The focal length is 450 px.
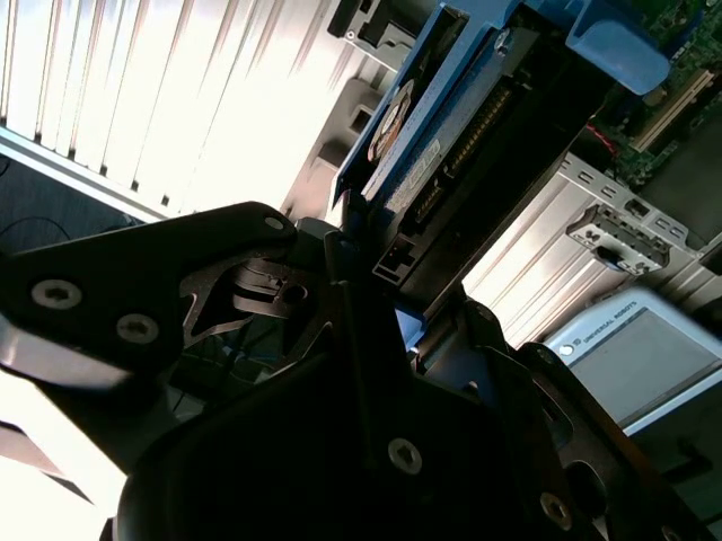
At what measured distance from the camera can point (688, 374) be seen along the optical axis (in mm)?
609

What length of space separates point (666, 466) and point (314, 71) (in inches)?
93.12

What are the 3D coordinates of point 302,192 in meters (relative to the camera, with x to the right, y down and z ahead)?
(-0.067, -0.090, 0.528)

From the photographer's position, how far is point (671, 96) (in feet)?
1.394

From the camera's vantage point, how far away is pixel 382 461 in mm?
66

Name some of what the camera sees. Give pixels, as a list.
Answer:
- disk [433,158]

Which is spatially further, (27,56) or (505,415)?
(27,56)

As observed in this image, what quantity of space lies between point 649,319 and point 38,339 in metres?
0.645

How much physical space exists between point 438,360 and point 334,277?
0.043 meters

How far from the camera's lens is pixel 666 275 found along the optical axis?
1.827ft

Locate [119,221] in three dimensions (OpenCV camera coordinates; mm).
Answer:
(-843, -163, 1556)

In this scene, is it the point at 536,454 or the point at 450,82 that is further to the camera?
the point at 450,82

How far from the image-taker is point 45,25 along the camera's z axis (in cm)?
45.8

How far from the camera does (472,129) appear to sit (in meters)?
0.111

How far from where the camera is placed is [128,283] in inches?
3.03

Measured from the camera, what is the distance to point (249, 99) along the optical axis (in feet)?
1.586

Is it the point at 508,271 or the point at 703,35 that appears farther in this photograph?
the point at 508,271

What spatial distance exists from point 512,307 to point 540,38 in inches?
21.41
